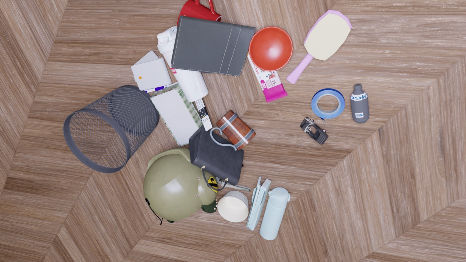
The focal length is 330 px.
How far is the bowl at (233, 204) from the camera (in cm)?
121.8
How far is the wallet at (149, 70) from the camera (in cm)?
108.1
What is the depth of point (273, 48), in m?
0.917
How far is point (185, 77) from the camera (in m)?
0.959
